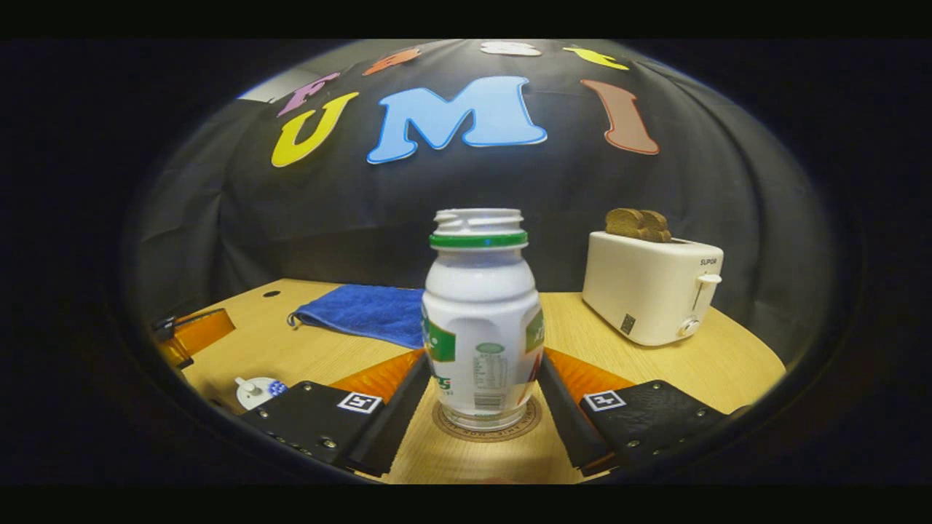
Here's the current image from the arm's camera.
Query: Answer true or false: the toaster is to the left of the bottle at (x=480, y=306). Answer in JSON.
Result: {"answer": "false"}
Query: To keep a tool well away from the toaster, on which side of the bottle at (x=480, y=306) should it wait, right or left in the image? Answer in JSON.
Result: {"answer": "left"}
